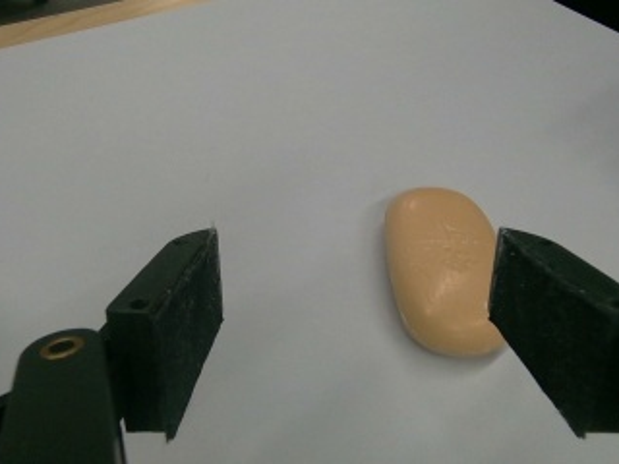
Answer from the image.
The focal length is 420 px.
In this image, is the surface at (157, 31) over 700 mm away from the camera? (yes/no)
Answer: no
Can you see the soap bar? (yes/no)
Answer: yes
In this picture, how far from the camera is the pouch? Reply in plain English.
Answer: I can't spot any pouch.
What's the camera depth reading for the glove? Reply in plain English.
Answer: I'd need a view that shows the glove, and this one doesn't.
